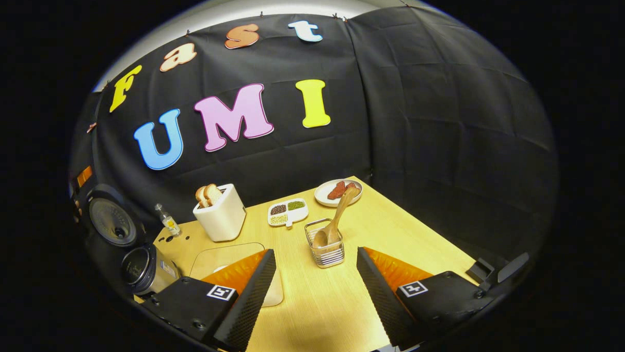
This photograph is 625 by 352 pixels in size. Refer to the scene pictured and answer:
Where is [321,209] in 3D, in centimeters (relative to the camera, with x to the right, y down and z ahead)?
(3.4, 14.6, 62.3)

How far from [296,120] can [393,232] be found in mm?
738

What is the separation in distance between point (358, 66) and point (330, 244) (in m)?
1.22

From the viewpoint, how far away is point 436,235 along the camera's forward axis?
350 mm

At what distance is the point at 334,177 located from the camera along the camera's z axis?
1019 mm

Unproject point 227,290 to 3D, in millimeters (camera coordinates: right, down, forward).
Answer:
(-47, 71, 60)

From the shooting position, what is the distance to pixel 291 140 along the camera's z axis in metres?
0.85

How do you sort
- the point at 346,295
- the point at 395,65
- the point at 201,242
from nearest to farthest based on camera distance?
1. the point at 346,295
2. the point at 201,242
3. the point at 395,65

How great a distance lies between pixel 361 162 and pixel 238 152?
2.500 ft

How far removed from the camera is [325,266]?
0.35 m

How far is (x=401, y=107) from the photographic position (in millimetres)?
799

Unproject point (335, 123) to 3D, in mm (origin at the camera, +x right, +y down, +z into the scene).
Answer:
(133, -349, 928)

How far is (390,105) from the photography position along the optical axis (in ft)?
2.79

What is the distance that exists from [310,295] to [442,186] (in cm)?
87.4

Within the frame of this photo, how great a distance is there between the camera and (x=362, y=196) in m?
0.65

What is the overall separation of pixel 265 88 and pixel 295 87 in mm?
168

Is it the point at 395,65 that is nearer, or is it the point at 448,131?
the point at 448,131

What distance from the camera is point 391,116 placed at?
87.1cm

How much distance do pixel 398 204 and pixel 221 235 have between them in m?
1.06

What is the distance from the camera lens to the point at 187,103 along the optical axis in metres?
0.55

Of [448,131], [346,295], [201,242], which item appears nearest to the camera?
[346,295]

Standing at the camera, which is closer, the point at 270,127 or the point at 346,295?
the point at 346,295

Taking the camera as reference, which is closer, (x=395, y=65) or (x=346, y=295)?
(x=346, y=295)
